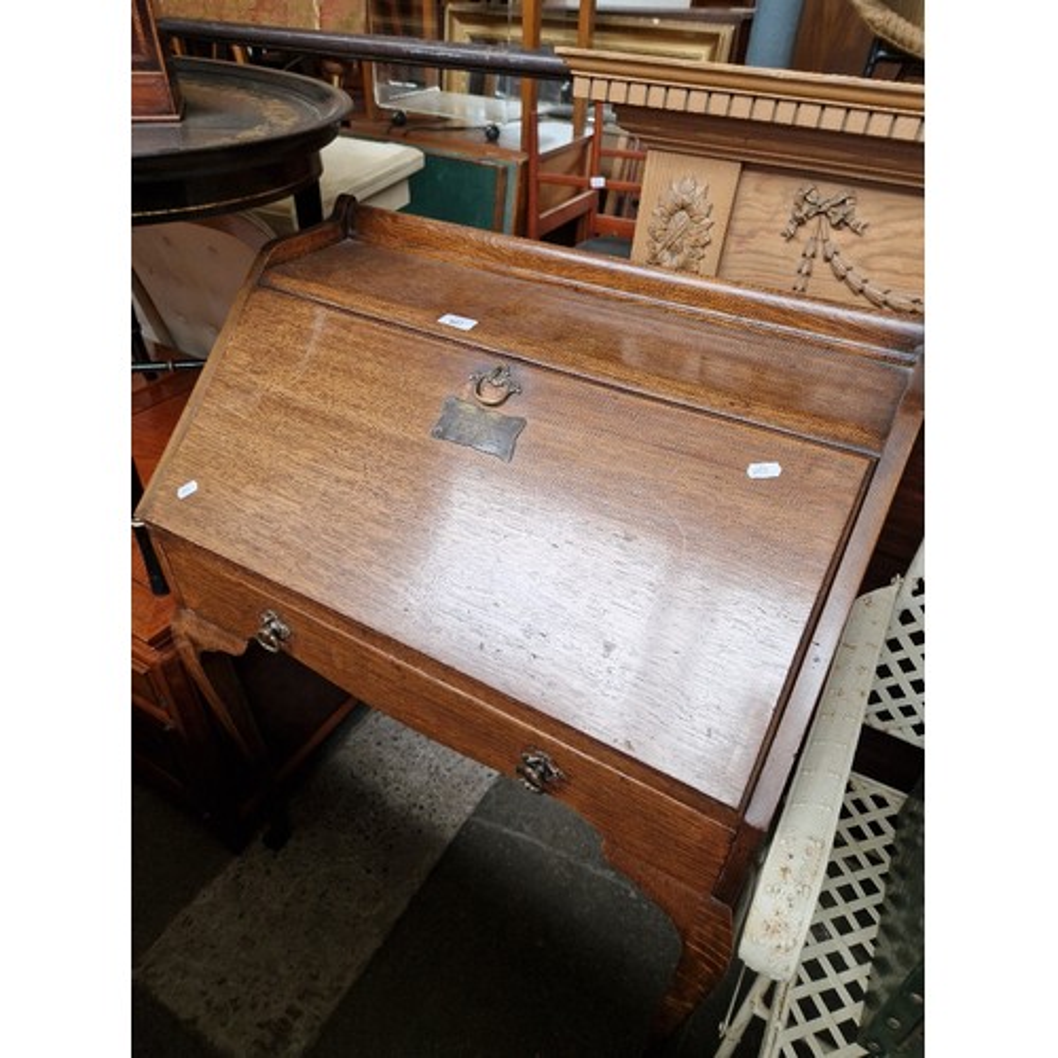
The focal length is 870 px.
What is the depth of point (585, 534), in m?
0.950
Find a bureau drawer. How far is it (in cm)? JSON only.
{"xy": [468, 716], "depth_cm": 98.1}
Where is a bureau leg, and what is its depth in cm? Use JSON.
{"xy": [231, 709], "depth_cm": 139.4}
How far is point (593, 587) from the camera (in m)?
0.929
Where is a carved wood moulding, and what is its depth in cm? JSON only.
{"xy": [760, 113], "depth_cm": 105.9}
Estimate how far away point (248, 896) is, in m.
1.508
